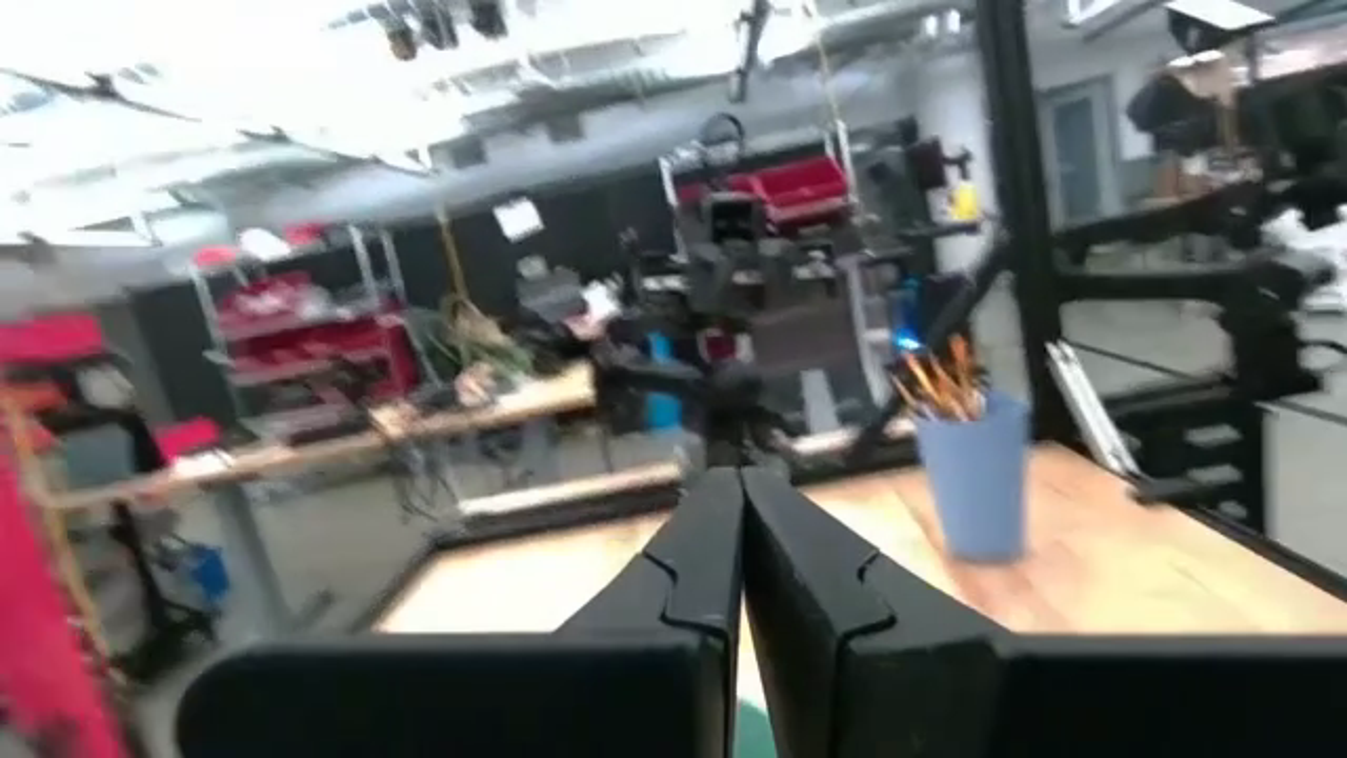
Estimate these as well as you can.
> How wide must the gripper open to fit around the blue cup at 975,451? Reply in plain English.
roughly 2.7 inches
